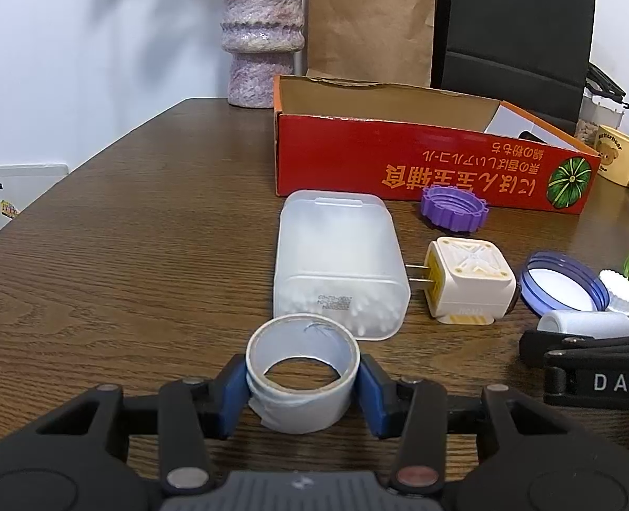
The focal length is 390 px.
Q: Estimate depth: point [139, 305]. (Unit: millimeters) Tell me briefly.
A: In camera coordinates, point [139, 305] has a depth of 203 mm.
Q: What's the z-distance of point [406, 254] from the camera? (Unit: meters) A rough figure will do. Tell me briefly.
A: Point [406, 254] is at a depth of 0.26 m.
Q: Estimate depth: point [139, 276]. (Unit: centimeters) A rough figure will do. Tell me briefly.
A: Seen from the camera, point [139, 276] lies at a depth of 23 cm.
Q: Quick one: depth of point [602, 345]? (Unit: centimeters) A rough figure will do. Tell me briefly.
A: Point [602, 345] has a depth from the camera of 13 cm.
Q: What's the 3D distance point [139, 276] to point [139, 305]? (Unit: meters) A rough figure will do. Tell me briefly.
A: Point [139, 276] and point [139, 305] are 0.03 m apart.
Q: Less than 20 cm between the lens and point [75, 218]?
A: Nope
